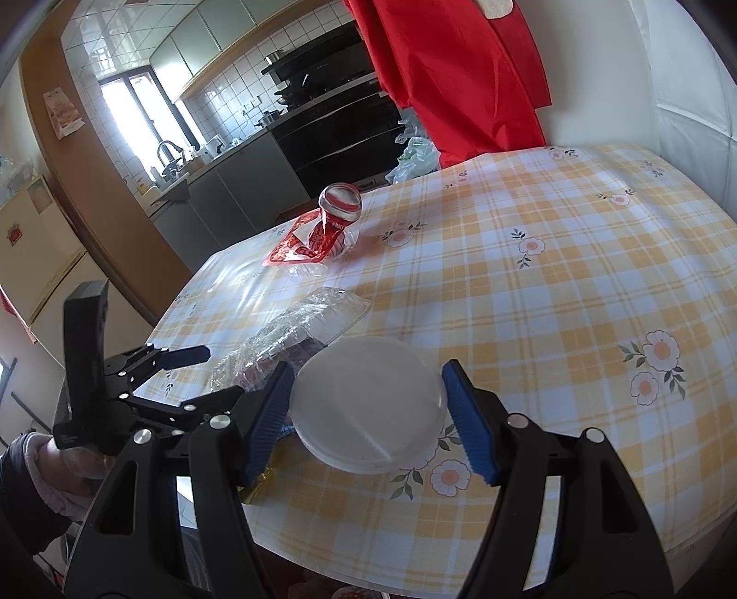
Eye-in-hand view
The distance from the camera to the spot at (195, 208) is 1461 millimetres.
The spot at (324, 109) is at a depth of 1606 millimetres.
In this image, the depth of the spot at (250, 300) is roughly 450 millimetres.
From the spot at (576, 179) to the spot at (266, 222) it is 2140 millimetres.
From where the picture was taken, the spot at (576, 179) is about 313 millimetres away.
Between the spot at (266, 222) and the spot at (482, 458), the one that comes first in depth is the spot at (482, 458).
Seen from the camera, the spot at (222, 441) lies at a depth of 66 millimetres.
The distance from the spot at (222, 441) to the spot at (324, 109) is 2029 millimetres.
